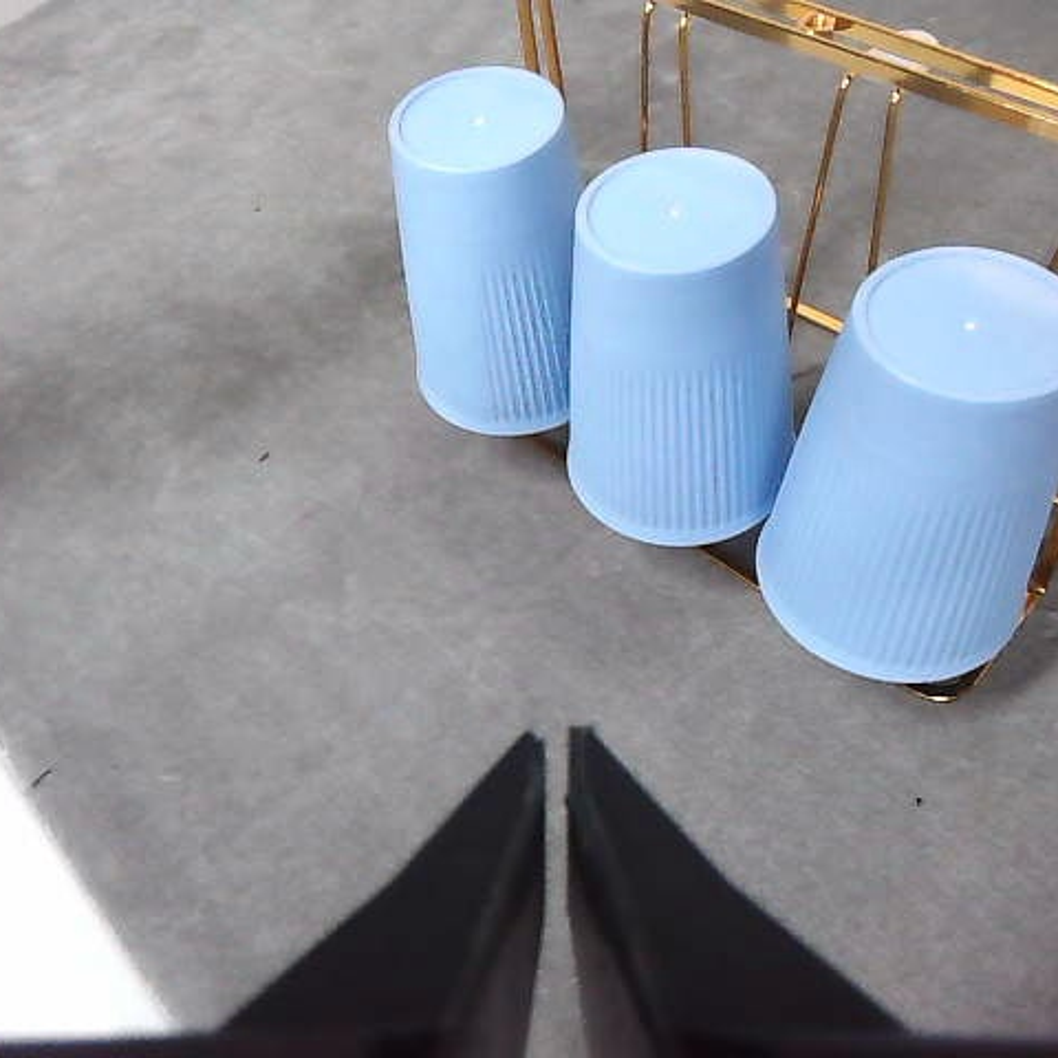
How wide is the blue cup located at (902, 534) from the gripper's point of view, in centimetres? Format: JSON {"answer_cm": 6.6}
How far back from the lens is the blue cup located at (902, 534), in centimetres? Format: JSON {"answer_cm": 26.2}
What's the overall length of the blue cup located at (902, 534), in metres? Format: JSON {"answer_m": 0.127}
